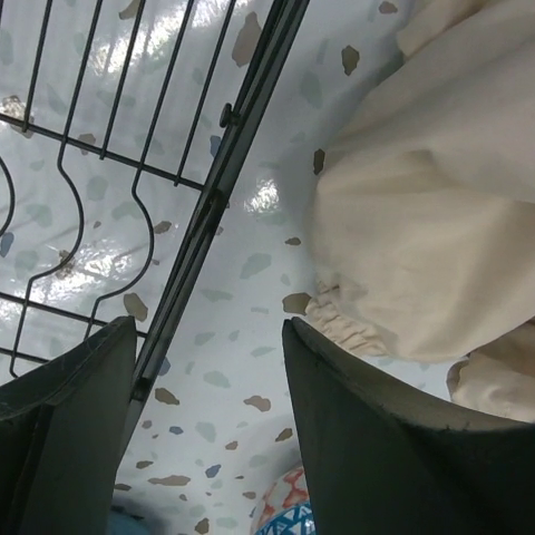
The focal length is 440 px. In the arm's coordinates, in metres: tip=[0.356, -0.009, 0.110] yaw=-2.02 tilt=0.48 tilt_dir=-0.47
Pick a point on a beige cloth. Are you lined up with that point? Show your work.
Beige cloth: at (434, 229)
Where the gripper would land: (207, 236)
Gap right in the picture ≈ 0.091 m
Gap up in the picture ≈ 0.023 m
Picture right, in the arm's axes = (cos(yaw), sin(yaw)) = (cos(-2.02), sin(-2.02)) = (-0.434, -0.901)
Picture up, in the arm's axes = (-sin(yaw), cos(yaw)) = (0.901, -0.434)
Move = gap right × picture right + gap up × picture up = 0.091 × (-0.434, -0.901) + 0.023 × (0.901, -0.434) = (-0.019, -0.092) m
Target = tip + move = (0.356, -0.009) + (-0.019, -0.092) = (0.337, -0.101) m
Length of the move = √((-0.019)² + (-0.092)²) = 0.094 m
Lined up (within 0.02 m)? 0.094 ≥ 0.02, so no
